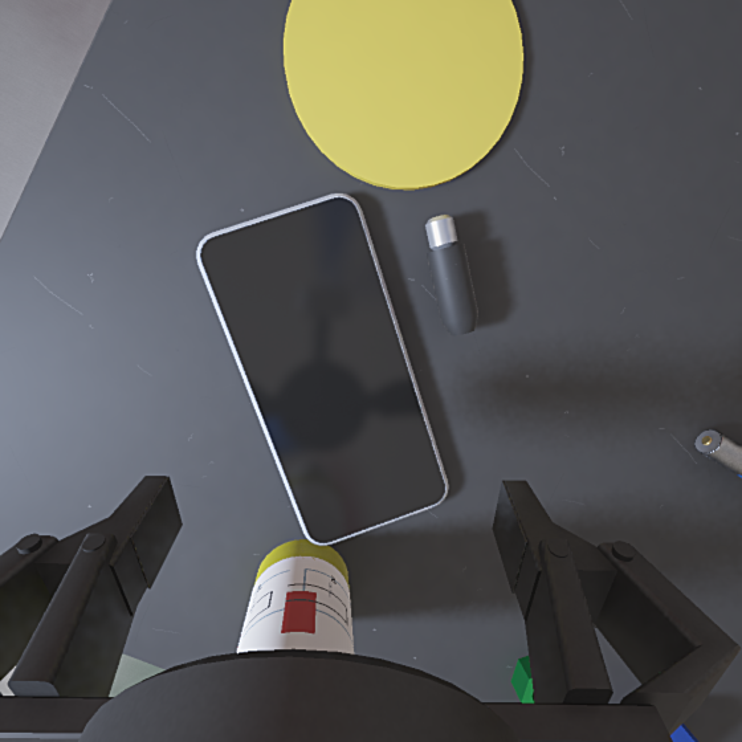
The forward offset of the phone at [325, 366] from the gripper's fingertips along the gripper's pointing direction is 3.2in.
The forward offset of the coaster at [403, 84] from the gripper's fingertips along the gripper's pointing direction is 5.1in.
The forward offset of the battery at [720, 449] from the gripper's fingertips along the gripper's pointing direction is 3.2in.
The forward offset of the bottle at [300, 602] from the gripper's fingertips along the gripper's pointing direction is 0.6in.
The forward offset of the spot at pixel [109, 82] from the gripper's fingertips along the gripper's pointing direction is 4.7in.
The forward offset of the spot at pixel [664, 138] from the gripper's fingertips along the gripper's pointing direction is 5.5in.
